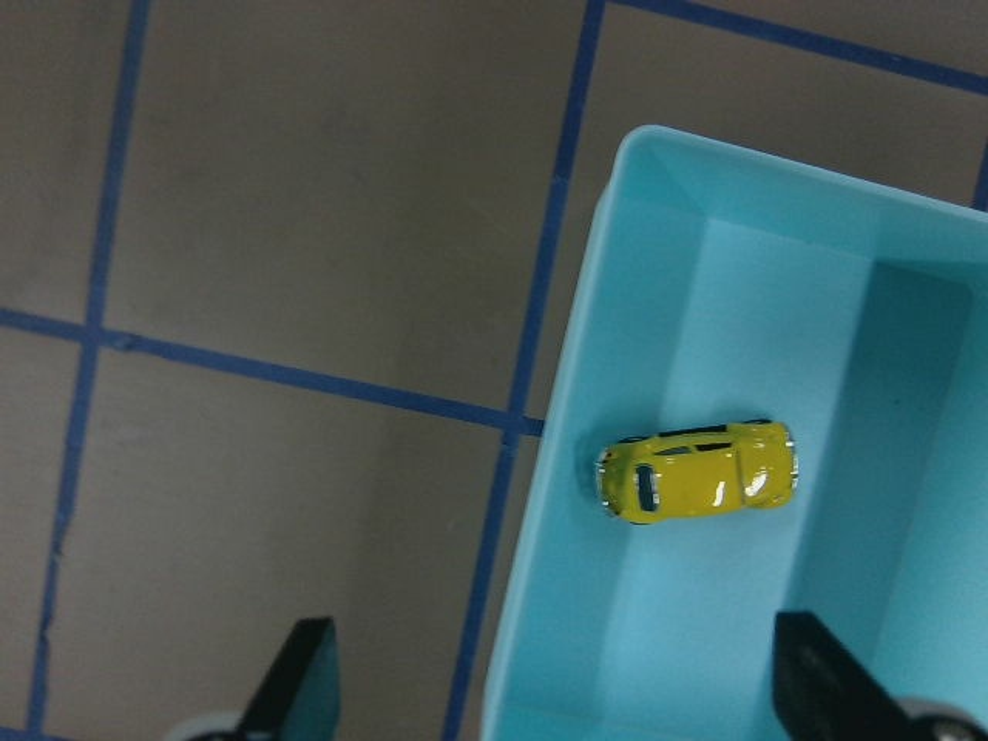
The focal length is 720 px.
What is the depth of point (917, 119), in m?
0.40
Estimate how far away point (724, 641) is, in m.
0.42
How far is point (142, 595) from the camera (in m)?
0.42
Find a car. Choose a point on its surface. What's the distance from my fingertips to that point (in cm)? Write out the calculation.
Where the fingertips would meet: pixel (549, 629), depth ≈ 16.0 cm
Car: pixel (718, 470), depth ≈ 38.1 cm
Ahead = object depth − fingertip depth = 38.1 − 16.0 = 22.1 cm
Right of the fingertips ≈ 10.6 cm
Down from the fingertips ≈ -0.5 cm
Distance = √(ahead² + right² + down²) = √(22.1² + 10.6² + (-0.5)²) = 24.5 cm
